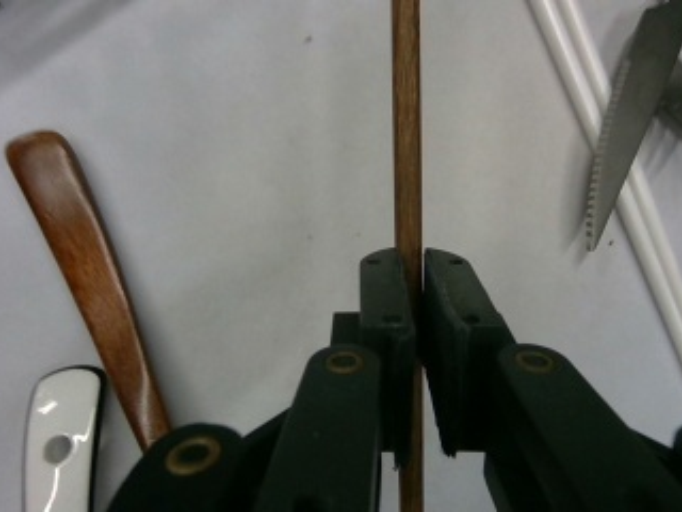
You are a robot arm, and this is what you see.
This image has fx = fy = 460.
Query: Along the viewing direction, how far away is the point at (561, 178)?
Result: approximately 15.8 centimetres
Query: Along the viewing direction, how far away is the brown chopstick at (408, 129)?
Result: approximately 9.0 centimetres
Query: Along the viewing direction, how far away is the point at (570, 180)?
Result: approximately 15.9 centimetres
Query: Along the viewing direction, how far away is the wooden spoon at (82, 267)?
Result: approximately 12.9 centimetres
